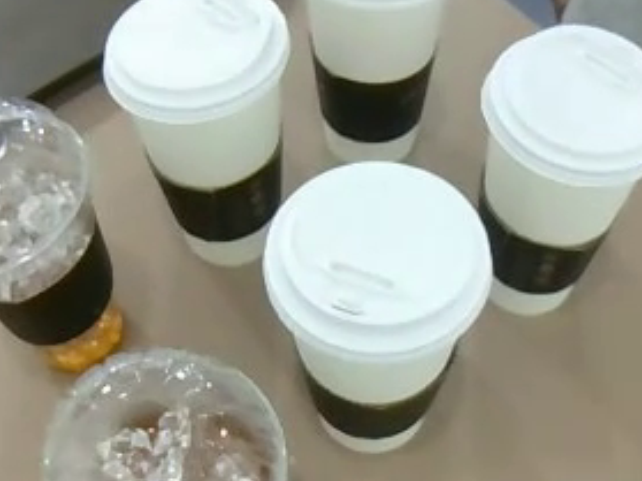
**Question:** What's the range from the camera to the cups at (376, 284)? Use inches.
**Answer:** 12.3 in.

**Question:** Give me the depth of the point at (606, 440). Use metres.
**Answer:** 0.441 m.

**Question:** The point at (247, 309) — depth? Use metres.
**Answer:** 0.496 m.

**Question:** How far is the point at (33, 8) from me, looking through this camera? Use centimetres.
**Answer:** 65.2 cm.

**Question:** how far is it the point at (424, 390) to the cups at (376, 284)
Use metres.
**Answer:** 0.081 m.

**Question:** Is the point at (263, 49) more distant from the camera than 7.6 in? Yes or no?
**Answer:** Yes.

